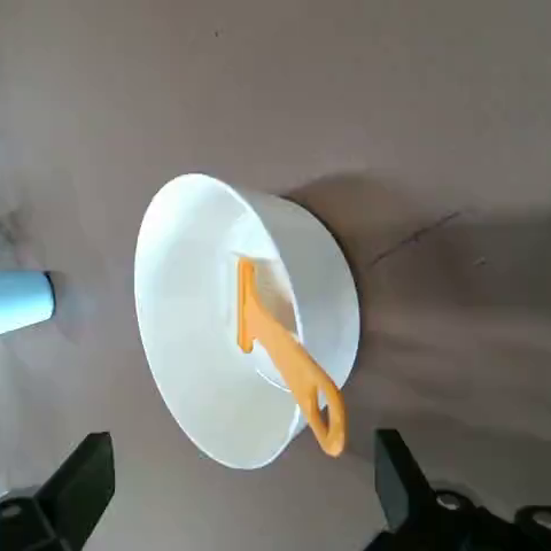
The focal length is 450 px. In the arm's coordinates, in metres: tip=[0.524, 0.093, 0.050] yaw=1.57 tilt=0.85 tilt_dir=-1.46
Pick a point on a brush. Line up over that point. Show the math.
Brush: at (282, 350)
Spot straight below the gripper: (342, 389)
Error right in the picture ~ 0.013 m (measured parallel to the ground, though from here the point appears left of the landing spot)
Error up in the picture ~ 0.033 m
Picture right, in the arm's axes = (cos(yaw), sin(yaw)) = (cos(1.57), sin(1.57)) = (0.001, 1.000)
Picture up, in the arm's axes = (-sin(yaw), cos(yaw)) = (-1.000, 0.001)
Move = error right * picture right + error up * picture up = 0.013 * (0.001, 1.000) + 0.033 * (-1.000, 0.001) = (-0.033, 0.013) m
New position = tip + move = (0.524, 0.093) + (-0.033, 0.013) = (0.491, 0.106) m
Distance to move = sqrt((-0.033)**2 + 0.013**2) = 0.035 m
Lined up to begin with (within 0.02 m)? 0.035 >= 0.02, so no
